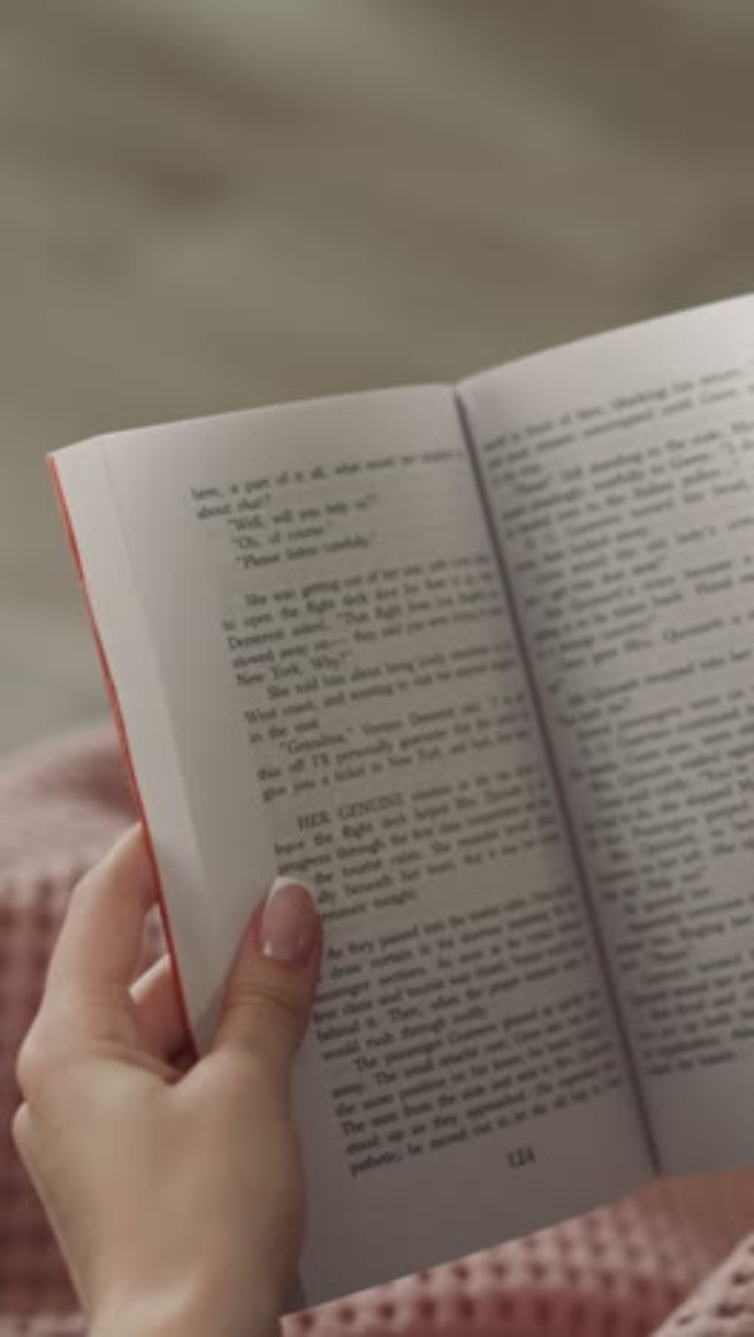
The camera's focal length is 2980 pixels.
Question: Please report the distance between the lens and the book page at (378, 818). Reply in plain English.
Answer: The camera sees the book page at (378, 818) at a depth of 59.7 centimeters.

Question: what depth is point (355, 521) at
Reply in plain English.
Answer: The z-distance from the camera to point (355, 521) is 60.6 centimeters.

Question: How far from the camera would you say point (455, 661) is? Reply in plain English.
Answer: The estimated depth of point (455, 661) from the camera is 61.2 centimeters.

Question: Say how far point (455, 661) is from the book page at (378, 818). Reply in plain English.
Answer: The straight-line distance between point (455, 661) and the book page at (378, 818) is 3.8 centimeters.

